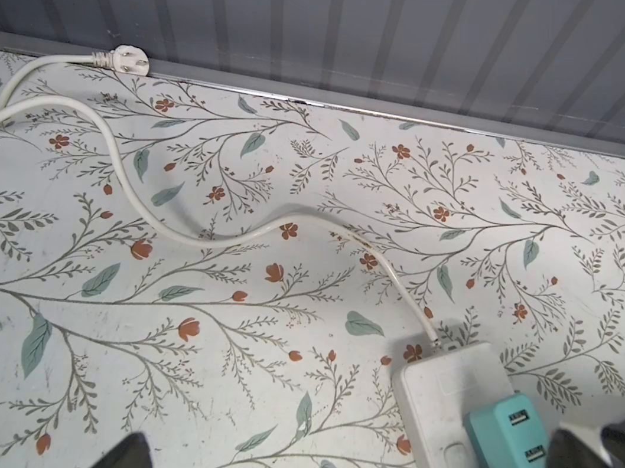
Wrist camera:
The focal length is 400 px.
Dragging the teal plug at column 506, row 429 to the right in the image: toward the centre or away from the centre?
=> Away from the centre
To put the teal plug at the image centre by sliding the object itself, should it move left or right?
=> Left
